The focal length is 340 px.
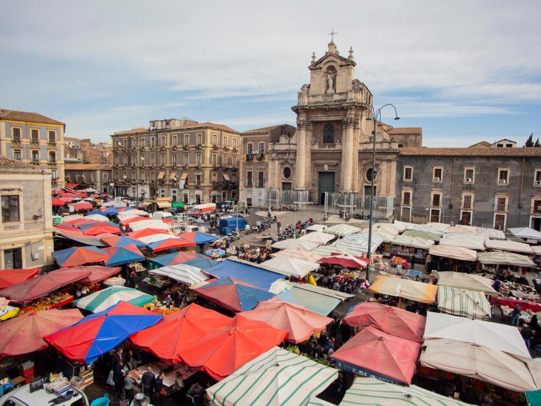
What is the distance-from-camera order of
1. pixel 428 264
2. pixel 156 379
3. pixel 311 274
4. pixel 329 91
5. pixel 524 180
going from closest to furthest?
pixel 156 379 → pixel 311 274 → pixel 428 264 → pixel 524 180 → pixel 329 91

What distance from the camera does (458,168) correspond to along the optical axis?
3128 centimetres

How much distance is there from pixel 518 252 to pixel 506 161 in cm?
1223

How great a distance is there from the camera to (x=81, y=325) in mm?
9559

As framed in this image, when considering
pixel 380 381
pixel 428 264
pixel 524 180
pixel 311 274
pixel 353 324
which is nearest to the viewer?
pixel 380 381

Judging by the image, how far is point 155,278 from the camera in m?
15.9

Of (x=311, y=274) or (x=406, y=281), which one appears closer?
(x=406, y=281)

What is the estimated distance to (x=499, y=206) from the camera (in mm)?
30128

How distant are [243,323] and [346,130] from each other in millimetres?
28944

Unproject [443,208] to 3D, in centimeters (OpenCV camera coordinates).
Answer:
(1636, 53, 3210)

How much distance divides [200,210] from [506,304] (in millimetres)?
28883

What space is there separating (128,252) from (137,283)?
63.5 inches

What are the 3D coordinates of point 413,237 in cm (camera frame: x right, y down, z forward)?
(892, 216, 2128)

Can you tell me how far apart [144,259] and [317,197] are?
79.3 feet

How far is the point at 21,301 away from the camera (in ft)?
39.5

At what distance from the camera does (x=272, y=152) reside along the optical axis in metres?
39.3

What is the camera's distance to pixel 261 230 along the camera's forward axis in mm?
29002

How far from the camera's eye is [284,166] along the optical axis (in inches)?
1548

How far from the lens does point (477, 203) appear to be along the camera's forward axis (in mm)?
30876

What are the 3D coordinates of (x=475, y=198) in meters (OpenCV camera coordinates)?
(18.65, -0.44, 30.90)

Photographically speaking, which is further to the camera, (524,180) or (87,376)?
(524,180)

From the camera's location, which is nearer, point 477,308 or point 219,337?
point 219,337

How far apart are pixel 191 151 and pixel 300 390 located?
146 feet
